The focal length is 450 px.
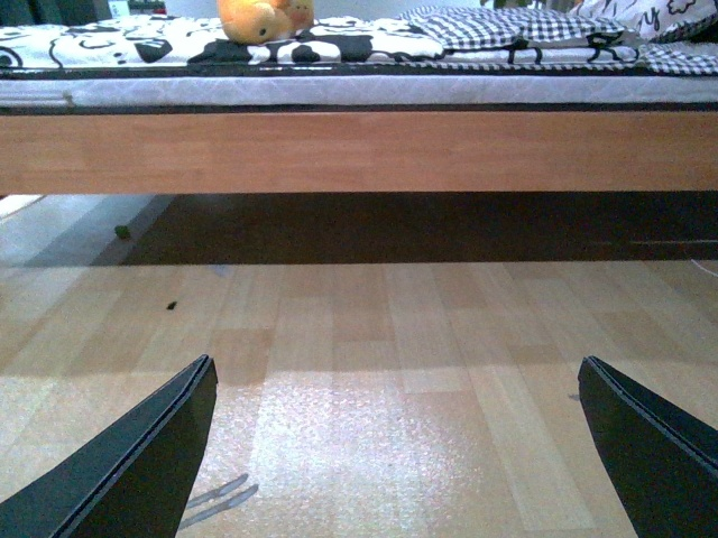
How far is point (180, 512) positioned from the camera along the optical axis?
8.6cm

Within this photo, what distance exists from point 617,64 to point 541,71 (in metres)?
0.17

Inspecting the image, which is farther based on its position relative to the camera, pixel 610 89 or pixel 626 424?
pixel 610 89

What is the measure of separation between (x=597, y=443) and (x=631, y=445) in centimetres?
1.1

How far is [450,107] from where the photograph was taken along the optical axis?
0.92m

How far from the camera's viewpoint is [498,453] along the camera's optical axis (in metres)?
0.70

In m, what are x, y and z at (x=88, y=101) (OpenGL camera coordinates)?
(-0.570, 0.362, -0.931)

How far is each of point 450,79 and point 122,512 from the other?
38.11 inches

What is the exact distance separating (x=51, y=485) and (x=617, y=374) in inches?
4.03

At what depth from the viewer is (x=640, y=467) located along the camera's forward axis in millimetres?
83

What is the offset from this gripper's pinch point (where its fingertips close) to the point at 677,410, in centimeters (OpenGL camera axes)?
(5.0, -0.3, 2.0)

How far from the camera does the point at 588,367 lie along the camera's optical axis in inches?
3.90

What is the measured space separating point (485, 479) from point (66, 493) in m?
0.70

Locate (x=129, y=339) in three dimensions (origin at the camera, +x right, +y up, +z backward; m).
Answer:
(-0.483, -0.140, -0.935)

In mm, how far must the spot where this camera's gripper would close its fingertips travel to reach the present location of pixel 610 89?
1050

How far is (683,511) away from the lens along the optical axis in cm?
7.4

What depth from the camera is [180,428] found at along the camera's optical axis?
8.4 cm

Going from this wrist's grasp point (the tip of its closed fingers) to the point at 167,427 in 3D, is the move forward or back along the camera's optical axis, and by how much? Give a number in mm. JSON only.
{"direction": "back", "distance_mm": 21}

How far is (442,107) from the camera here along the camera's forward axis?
924 millimetres

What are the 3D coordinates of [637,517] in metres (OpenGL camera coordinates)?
(0.053, -0.047, -0.084)

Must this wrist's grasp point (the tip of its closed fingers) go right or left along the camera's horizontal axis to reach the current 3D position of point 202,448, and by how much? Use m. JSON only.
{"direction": "left", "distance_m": 0.041}

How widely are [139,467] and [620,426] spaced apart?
0.291 ft

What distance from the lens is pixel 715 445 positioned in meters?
0.07

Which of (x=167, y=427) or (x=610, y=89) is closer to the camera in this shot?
(x=167, y=427)
